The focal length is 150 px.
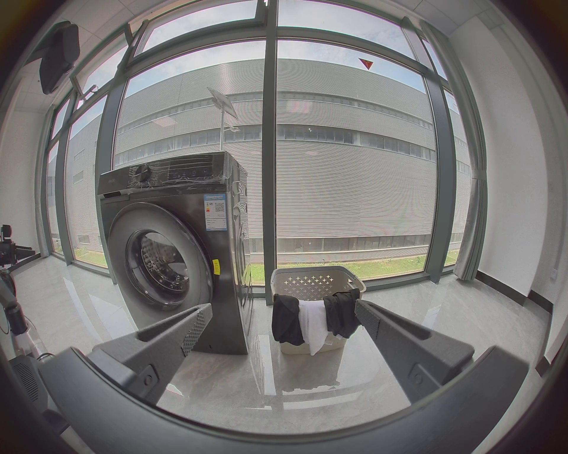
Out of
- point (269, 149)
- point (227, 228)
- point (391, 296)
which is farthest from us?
point (391, 296)

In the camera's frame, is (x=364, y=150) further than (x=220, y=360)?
Yes

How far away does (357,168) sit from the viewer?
36.19 inches

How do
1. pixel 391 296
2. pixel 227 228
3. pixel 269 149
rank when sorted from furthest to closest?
1. pixel 391 296
2. pixel 269 149
3. pixel 227 228

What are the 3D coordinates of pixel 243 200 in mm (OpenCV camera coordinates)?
(-181, -120, 669)

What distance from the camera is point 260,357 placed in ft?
1.857

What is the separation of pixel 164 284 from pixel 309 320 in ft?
2.026

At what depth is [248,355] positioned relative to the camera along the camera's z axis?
1.875 feet

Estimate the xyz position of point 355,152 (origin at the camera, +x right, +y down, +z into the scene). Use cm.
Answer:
(47.9, -50.1, 90.3)

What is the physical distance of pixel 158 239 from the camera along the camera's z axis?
0.481 m

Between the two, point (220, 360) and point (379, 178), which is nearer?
point (220, 360)

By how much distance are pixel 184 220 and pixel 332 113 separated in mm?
1037

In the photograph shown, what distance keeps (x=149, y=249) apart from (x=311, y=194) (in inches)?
35.12

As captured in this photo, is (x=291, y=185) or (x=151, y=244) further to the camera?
(x=291, y=185)

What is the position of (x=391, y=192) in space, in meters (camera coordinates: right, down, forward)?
(0.787, -0.251, 0.963)

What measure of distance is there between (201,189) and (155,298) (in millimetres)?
487

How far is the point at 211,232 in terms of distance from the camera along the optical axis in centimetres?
44.1

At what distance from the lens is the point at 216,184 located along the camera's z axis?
41.1 cm

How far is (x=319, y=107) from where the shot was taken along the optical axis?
32.34 inches

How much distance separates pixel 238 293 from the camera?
50.9 centimetres

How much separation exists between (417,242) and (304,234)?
1032 mm

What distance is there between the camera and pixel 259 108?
0.848 metres

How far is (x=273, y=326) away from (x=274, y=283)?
226mm
